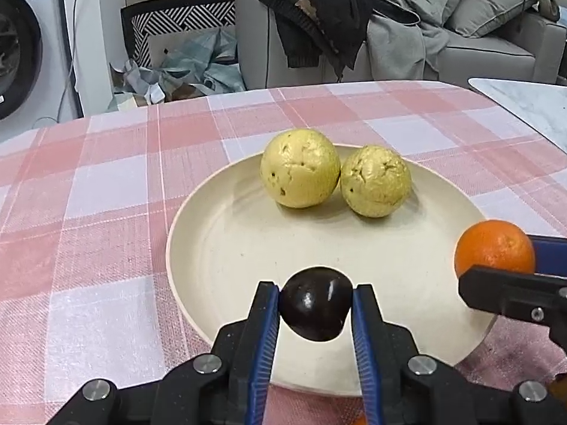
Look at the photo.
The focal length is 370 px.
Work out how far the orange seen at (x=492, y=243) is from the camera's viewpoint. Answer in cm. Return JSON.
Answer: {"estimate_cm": 14.4}
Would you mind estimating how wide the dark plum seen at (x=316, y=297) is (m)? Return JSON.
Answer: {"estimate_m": 0.023}
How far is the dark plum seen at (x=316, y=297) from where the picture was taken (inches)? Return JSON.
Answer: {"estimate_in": 4.5}
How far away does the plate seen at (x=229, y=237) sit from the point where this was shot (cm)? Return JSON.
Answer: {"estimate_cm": 23.1}
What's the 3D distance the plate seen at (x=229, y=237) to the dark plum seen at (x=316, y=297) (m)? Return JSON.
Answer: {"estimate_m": 0.130}
